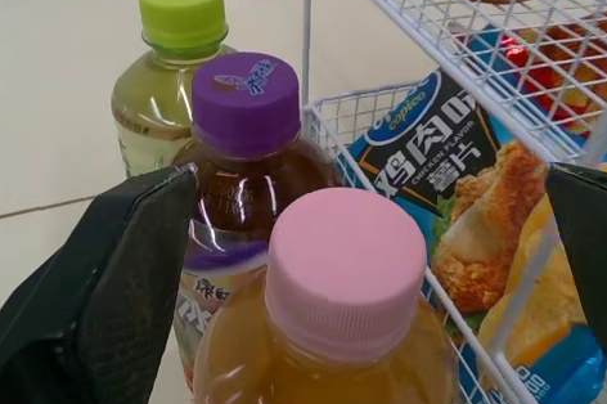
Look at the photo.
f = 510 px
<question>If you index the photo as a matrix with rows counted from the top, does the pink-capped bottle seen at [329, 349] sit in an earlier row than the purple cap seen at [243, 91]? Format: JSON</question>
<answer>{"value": "no"}</answer>
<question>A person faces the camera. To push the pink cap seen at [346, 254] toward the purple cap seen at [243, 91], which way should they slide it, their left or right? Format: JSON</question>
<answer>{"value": "right"}</answer>
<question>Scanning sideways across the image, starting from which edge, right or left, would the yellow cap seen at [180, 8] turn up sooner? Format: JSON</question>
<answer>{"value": "left"}</answer>
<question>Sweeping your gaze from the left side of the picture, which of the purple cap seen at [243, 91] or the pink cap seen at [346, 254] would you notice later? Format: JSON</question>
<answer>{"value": "the pink cap"}</answer>
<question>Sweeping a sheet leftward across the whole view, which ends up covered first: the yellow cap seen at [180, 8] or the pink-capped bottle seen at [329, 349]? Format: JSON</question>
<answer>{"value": "the pink-capped bottle"}</answer>
